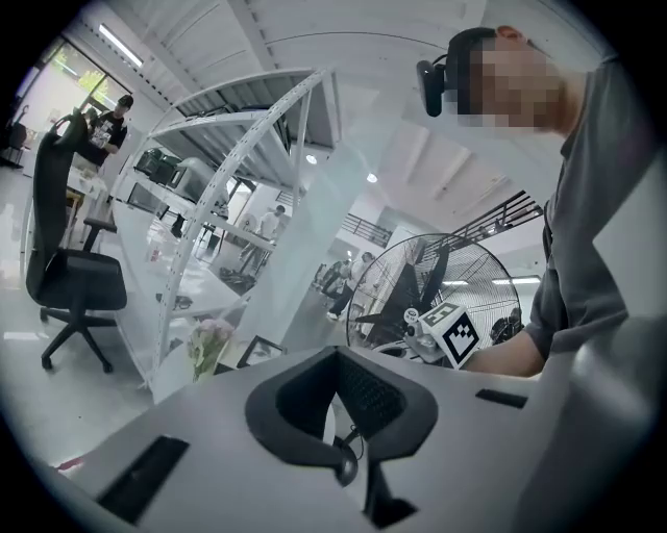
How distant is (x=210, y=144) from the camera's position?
2.465 ft

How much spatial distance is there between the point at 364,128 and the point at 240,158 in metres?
0.914

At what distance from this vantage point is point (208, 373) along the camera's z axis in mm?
262

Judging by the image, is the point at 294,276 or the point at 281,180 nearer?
the point at 294,276

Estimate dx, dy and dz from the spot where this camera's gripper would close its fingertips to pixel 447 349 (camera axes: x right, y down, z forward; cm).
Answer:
(14.0, 5.5, 5.5)

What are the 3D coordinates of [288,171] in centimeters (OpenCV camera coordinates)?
(-25.1, -52.7, 77.4)

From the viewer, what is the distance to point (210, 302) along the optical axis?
2.284 ft

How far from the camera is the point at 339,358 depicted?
0.315 ft

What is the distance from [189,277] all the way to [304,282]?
730 millimetres

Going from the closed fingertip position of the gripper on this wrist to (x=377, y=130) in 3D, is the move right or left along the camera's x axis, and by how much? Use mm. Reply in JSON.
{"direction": "right", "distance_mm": 303}

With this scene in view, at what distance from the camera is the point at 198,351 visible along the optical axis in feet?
0.949

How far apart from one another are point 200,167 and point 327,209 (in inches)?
32.03

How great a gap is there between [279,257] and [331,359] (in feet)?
2.546

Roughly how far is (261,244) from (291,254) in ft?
0.621

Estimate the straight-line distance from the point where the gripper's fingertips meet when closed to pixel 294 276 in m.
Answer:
0.724

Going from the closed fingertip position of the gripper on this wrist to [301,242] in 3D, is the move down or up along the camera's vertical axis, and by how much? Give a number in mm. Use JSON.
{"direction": "up", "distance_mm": 182}

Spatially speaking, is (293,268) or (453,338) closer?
(453,338)

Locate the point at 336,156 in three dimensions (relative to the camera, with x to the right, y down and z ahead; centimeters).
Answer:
(1.4, -66.6, 83.8)

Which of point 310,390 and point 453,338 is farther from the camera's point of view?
point 453,338

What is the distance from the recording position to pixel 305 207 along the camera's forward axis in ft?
2.693

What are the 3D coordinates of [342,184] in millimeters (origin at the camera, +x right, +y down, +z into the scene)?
(48, -463, 830)

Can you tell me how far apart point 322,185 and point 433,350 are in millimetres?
885

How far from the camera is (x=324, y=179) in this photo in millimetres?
829

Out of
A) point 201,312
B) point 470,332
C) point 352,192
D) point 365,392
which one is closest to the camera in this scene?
point 365,392

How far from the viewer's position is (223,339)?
35.9 cm

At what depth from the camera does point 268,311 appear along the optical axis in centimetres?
79.5

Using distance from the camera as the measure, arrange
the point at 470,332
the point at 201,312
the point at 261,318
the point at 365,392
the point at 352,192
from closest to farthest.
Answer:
1. the point at 365,392
2. the point at 470,332
3. the point at 201,312
4. the point at 261,318
5. the point at 352,192
